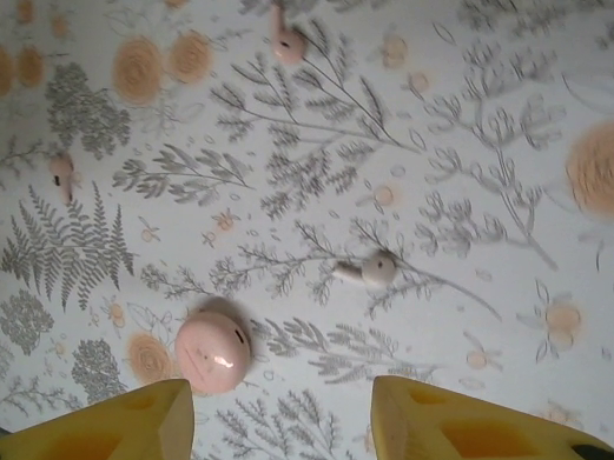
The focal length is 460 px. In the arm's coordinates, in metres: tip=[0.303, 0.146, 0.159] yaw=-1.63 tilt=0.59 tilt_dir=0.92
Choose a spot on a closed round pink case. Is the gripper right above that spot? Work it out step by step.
Closed round pink case: pixel (213, 348)
Spot straight below the gripper: (426, 261)
Offset right in the picture ≈ -0.114 m
Offset up in the picture ≈ -0.058 m
Picture right, in the arm's axes = (cos(yaw), sin(yaw)) = (cos(-1.63), sin(-1.63)) = (-0.059, -0.998)
Picture up, in the arm's axes = (-sin(yaw), cos(yaw)) = (0.998, -0.059)
Move = offset right × picture right + offset up × picture up = -0.114 × (-0.059, -0.998) + (-0.058) × (0.998, -0.059) = (-0.051, 0.117) m
New position = tip + move = (0.303, 0.146) + (-0.051, 0.117) = (0.252, 0.263) m
Length of the move = √((-0.051)² + 0.117²) = 0.128 m
Lined up (within 0.02 m)? 0.128 ≥ 0.02, so no
